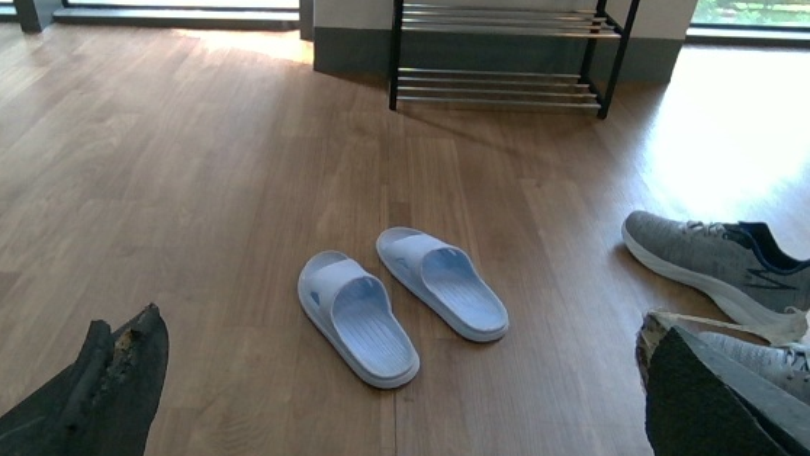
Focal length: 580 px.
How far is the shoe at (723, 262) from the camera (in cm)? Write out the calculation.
Physical size ≈ 11.0 cm
Edge pixels: (705, 292), (747, 223)
Apparent size = √((747 − 705)² + (292 − 223)²) = 81 px
Depth = focal length × physical size / apparent size = 580 × 11.0 / 81 = 78.8 cm
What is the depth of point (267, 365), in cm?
71.9
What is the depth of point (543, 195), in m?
1.035
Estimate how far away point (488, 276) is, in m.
0.854
